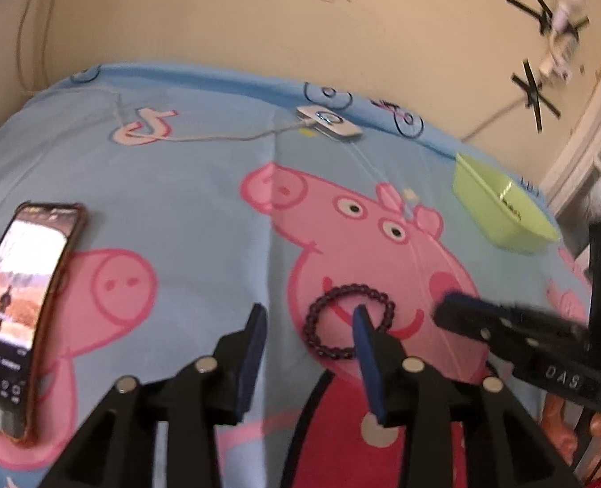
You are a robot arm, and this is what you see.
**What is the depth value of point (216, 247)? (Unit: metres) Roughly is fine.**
0.18 metres

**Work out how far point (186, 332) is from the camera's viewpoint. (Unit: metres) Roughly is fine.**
0.13 metres

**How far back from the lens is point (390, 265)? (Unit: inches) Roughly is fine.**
8 inches

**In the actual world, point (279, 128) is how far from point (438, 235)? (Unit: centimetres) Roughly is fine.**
23 centimetres

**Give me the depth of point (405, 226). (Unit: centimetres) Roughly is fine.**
25 centimetres

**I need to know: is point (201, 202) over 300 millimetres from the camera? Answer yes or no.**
No

